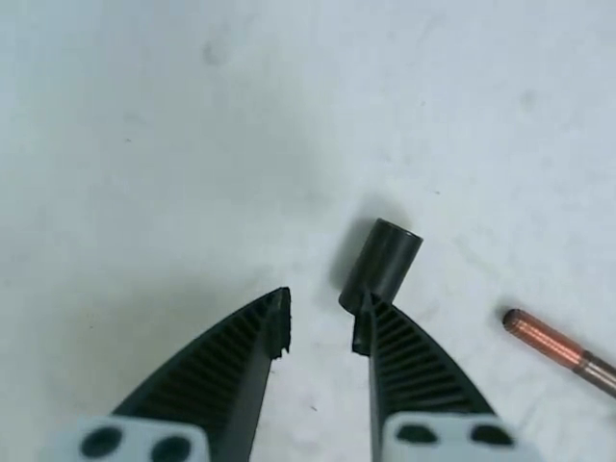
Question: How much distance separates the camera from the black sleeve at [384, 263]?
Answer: It's about 6 in away.

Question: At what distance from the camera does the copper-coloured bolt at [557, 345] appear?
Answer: 6 in from the camera.

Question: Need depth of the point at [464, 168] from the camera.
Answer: It's 6 in away.

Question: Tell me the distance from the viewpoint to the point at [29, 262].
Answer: The camera is 7 in from the point at [29, 262].

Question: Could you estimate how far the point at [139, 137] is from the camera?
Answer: Around 6 in.

